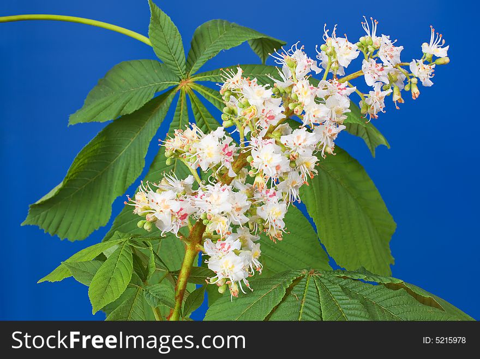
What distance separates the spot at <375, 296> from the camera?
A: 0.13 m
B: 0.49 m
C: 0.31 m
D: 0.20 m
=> B
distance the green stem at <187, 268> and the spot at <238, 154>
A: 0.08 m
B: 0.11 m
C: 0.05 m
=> A
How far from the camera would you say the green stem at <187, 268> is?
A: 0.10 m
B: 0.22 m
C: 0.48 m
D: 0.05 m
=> C
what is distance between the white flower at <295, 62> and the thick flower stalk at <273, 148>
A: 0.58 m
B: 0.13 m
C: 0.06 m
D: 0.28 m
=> C
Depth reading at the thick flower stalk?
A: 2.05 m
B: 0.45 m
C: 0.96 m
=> B
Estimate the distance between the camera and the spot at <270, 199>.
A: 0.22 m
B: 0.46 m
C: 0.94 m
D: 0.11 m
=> B
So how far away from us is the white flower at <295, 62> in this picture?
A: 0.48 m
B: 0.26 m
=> A
